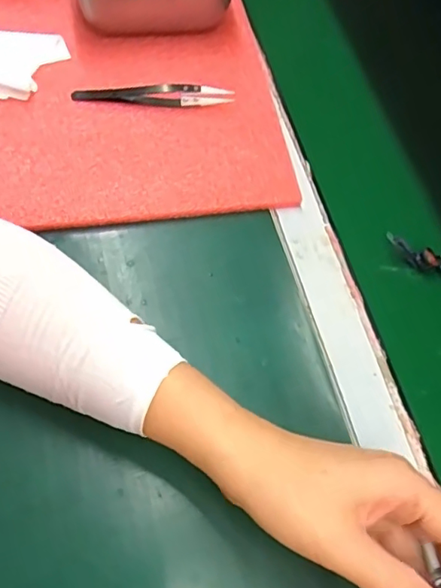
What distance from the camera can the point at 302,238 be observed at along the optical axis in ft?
1.326

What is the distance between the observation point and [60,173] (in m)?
0.394

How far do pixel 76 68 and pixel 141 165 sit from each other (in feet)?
0.370

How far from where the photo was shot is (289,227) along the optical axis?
0.407 m

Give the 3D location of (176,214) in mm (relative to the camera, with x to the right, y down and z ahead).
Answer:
(-34, -55, 396)

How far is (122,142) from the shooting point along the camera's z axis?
1.366ft

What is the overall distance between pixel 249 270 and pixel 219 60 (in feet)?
0.663

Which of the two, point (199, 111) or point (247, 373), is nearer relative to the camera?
point (247, 373)

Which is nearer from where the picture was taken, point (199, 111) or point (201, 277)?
point (201, 277)

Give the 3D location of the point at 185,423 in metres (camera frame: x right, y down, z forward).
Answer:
(-0.018, 0.064, 0.253)

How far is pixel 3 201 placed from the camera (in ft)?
1.231

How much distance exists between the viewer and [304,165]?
0.442 m

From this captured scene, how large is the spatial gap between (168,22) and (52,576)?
1.401 feet

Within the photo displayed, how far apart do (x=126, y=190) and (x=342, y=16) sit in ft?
1.903

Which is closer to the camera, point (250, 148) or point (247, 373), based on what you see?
point (247, 373)

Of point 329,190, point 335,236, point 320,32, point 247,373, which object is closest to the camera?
point 247,373

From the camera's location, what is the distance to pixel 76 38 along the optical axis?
18.03 inches

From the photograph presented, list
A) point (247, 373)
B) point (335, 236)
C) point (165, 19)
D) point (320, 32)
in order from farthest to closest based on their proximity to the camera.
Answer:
1. point (320, 32)
2. point (165, 19)
3. point (335, 236)
4. point (247, 373)

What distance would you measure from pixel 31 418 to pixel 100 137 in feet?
0.741

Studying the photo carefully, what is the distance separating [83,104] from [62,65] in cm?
4.7

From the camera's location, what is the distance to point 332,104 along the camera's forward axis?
0.733 metres

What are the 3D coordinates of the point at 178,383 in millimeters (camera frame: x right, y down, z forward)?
(-22, 46, 265)

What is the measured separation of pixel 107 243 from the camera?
379 mm
